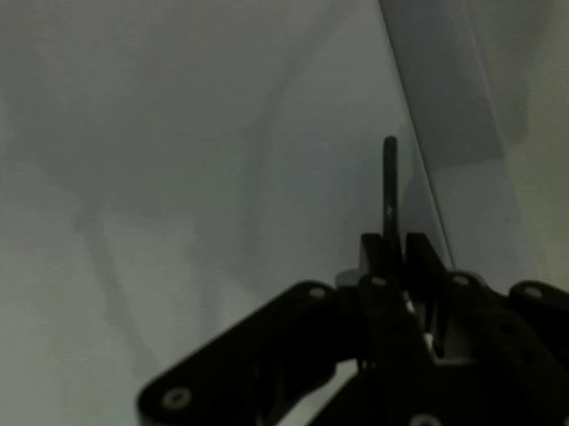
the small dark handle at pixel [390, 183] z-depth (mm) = 180
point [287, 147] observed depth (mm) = 205
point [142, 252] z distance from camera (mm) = 234
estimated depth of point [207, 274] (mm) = 223
